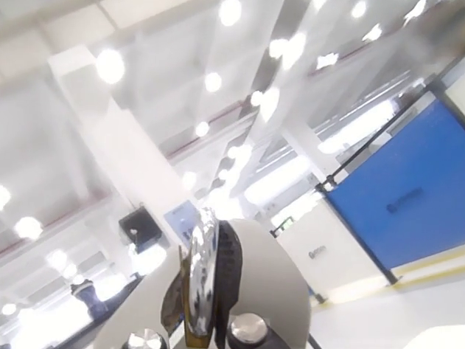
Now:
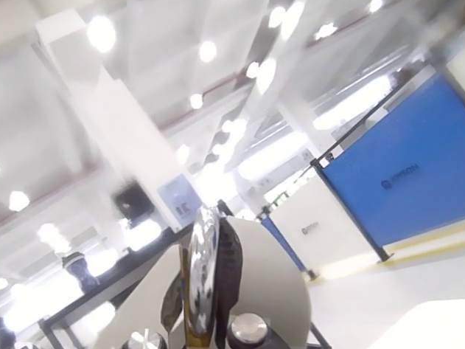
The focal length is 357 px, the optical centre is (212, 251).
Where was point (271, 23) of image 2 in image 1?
[273, 54]
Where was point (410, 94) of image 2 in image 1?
[412, 119]
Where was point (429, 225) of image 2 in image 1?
[437, 247]
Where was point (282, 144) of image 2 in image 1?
[287, 169]
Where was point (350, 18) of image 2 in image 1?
[351, 46]
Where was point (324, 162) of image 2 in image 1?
[329, 187]
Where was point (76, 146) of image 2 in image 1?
[84, 174]
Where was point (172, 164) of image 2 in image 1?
[178, 190]
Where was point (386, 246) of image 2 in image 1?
[394, 269]
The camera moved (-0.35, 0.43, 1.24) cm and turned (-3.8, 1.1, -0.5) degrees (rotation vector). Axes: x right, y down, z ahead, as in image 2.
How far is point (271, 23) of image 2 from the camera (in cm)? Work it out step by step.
Same point in image 1: (273, 54)
Lens distortion: small
With the camera's turn undone = (273, 54) rotated by (3.8, -1.1, 0.5) degrees = (270, 23)
Parallax in x = 270 - 271 = -1 px, too small to triangulate
Depth ~ 411.4 cm
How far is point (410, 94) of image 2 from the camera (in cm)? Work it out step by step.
Same point in image 1: (412, 119)
Lens distortion: small
With the camera's turn undone = (412, 119) rotated by (3.8, -1.1, 0.5) degrees = (410, 95)
Parallax in y = 95 - 94 = 1 px, too small to triangulate
Depth ~ 222.6 cm
